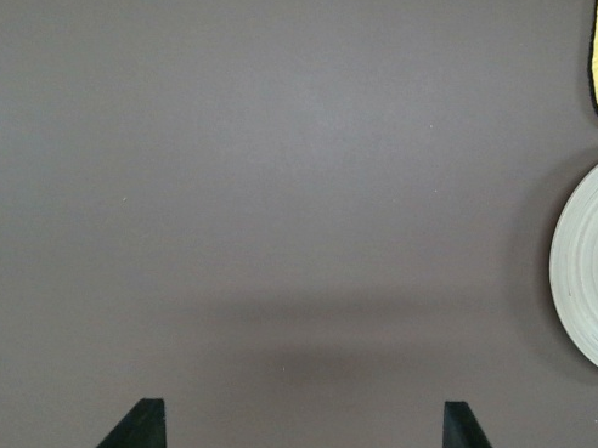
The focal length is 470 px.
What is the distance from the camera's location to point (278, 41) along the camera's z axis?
549 millimetres

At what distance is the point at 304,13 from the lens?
1.786 ft

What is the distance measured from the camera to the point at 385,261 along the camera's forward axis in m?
0.55

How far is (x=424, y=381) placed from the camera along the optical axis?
0.56 meters

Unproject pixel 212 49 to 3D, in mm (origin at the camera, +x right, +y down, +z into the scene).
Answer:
(-100, -203, 558)

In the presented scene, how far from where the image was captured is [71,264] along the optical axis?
0.59 metres

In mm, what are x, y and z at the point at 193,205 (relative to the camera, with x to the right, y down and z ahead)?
(-124, -21, 572)

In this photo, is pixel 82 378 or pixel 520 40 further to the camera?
pixel 82 378

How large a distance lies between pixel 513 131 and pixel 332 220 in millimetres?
235

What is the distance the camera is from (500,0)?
0.52 m

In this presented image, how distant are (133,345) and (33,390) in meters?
0.14

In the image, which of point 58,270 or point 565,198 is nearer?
point 565,198

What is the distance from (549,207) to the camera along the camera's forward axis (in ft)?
1.75

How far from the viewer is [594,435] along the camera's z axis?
1.779 feet

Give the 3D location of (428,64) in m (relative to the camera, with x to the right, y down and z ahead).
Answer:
(0.149, -0.183, 0.534)

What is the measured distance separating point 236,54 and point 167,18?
0.296 ft

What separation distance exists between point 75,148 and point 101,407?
31.9 cm

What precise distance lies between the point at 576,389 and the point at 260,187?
0.45m

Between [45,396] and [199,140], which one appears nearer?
[199,140]

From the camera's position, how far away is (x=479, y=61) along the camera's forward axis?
52.8cm

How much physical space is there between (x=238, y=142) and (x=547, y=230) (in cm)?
37.9
